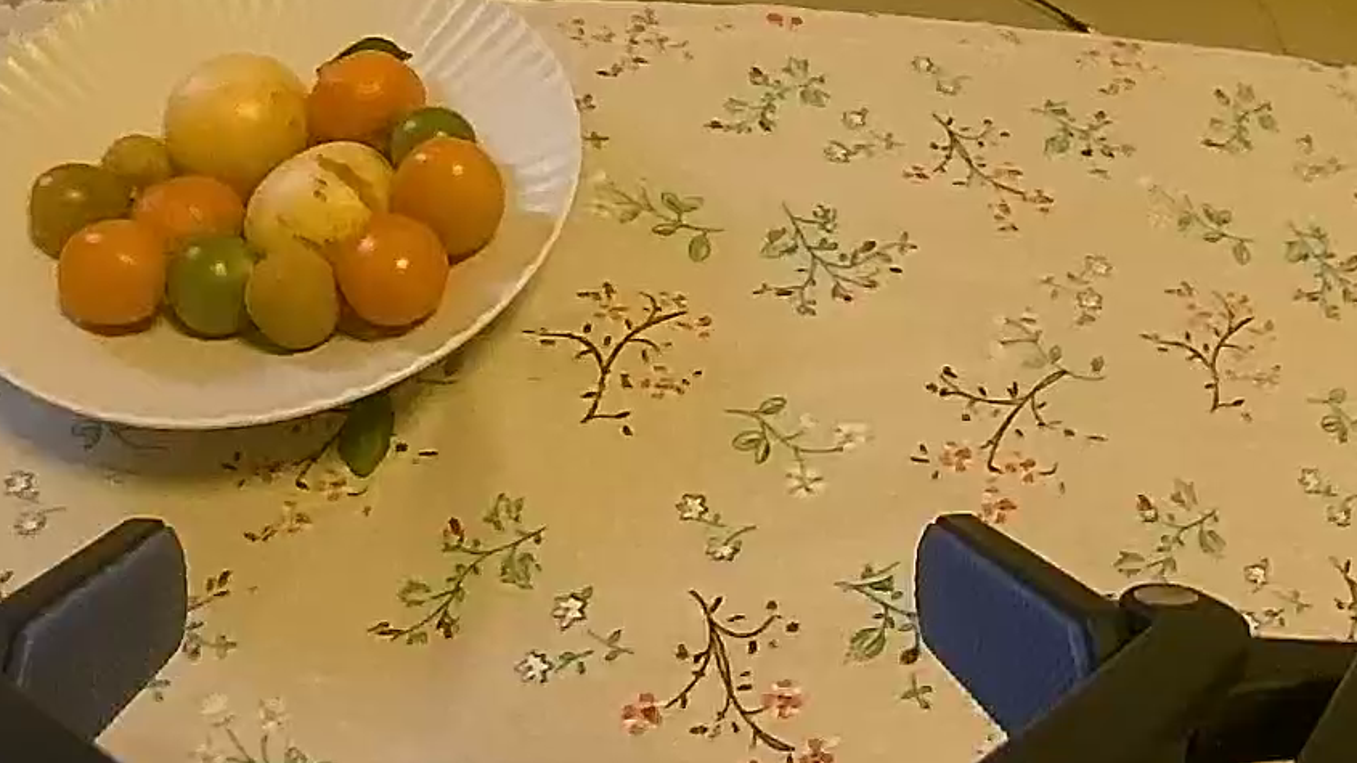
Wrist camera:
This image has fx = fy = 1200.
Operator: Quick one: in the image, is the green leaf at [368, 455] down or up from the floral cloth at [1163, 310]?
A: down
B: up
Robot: A: down
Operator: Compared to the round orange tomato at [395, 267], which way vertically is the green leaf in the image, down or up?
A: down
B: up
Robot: A: down
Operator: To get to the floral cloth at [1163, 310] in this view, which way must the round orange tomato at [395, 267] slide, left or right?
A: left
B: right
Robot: B: right
